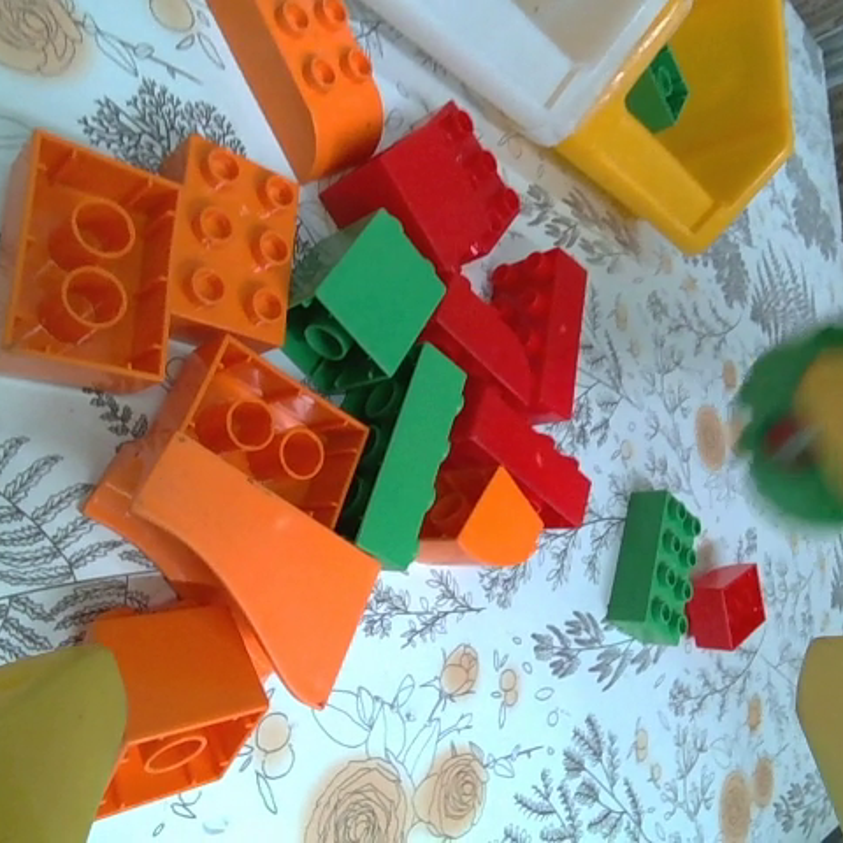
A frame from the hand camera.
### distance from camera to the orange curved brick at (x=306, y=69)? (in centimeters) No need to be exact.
19 cm

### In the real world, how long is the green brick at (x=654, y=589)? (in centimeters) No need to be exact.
7 cm

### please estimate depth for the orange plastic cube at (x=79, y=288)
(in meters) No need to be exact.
0.15 m

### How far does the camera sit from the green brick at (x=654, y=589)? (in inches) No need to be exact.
12 in

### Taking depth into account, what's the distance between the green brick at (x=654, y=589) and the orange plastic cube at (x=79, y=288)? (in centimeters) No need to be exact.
25 cm

